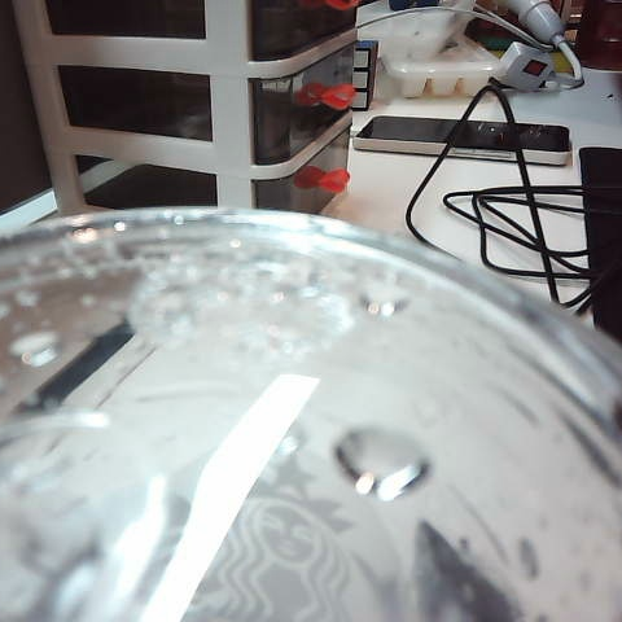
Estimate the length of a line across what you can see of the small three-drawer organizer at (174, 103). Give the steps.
Actual size: about 18.3 cm
Opposite edges: (36, 106), (349, 106)
Apparent size = 349 - 36 = 313 px
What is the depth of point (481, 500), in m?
0.189
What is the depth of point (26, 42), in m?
0.332
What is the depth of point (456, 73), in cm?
60.4
